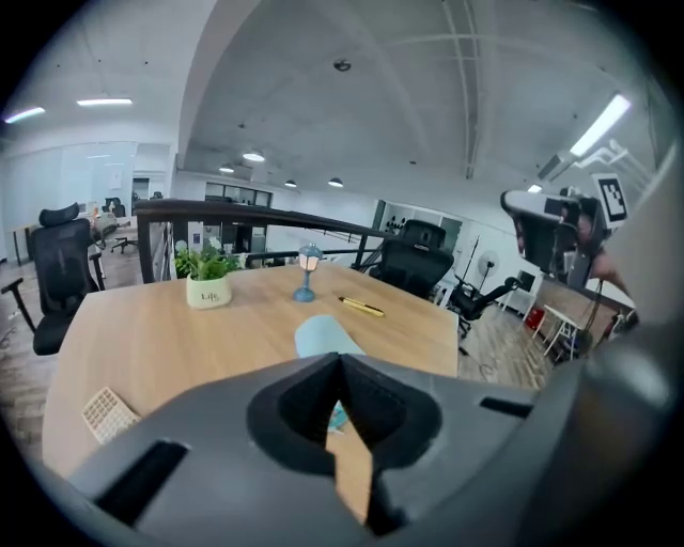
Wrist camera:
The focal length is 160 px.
Pixel (316, 254) is at a depth of 18.5 inches.
The distance between the lens and pixel (294, 135) is 139.8 inches.
Judging by eye, pixel (362, 292) is 27.0 inches from the camera.
Pixel (310, 259) sits 18.3 inches from the camera.
Judging by eye, pixel (393, 127) is 111.5 inches from the camera.
The z-distance from the camera to pixel (402, 325) is 19.4 inches.
Measured from the camera, pixel (354, 144) is 152.5 inches away.
In the real scene, pixel (316, 254) and pixel (310, 259) are separated by 0.9 inches, point to point.
